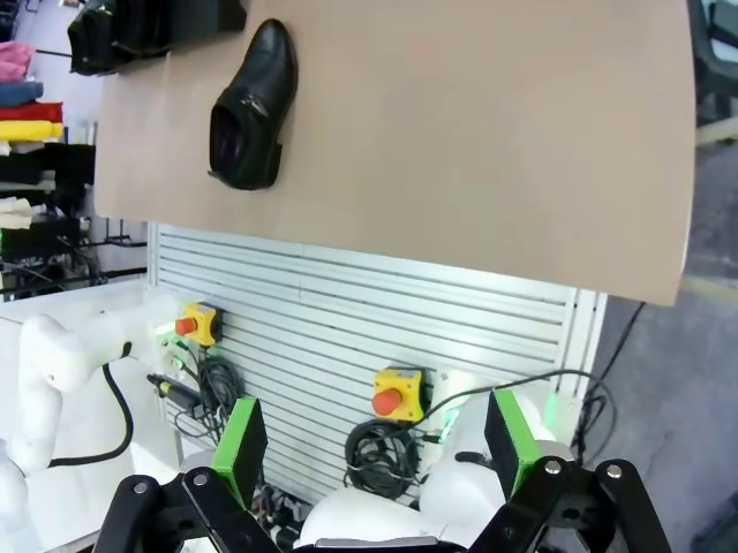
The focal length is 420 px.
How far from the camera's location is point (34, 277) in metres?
2.657

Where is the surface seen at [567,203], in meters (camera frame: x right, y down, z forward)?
(0.224, -0.092, 0.435)

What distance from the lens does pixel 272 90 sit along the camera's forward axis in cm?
54.0

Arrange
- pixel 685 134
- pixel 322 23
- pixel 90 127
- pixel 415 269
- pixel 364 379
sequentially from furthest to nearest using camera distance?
pixel 90 127 → pixel 364 379 → pixel 415 269 → pixel 322 23 → pixel 685 134

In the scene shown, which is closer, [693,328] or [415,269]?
[415,269]

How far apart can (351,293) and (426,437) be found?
0.281 metres

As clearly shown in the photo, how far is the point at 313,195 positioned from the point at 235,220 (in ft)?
0.535

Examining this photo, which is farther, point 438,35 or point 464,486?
point 438,35

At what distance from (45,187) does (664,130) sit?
217.4 cm

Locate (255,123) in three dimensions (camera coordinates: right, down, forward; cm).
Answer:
(-15.8, -22.0, 53.2)

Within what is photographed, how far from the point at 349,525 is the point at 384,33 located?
1.895 feet

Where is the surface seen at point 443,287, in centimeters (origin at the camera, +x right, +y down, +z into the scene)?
(11.6, 0.5, 66.1)

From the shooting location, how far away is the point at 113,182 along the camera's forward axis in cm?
84.8

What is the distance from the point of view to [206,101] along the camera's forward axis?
0.665 meters

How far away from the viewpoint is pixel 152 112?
29.31 inches

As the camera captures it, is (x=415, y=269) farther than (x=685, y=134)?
Yes

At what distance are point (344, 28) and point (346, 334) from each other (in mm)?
517

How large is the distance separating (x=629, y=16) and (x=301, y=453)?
38.36 inches

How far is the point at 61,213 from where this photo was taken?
2776 mm

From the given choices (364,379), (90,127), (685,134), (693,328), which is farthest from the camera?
(90,127)

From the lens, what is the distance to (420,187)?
0.514 meters

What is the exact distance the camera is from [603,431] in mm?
1224

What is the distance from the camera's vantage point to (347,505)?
13.42 inches
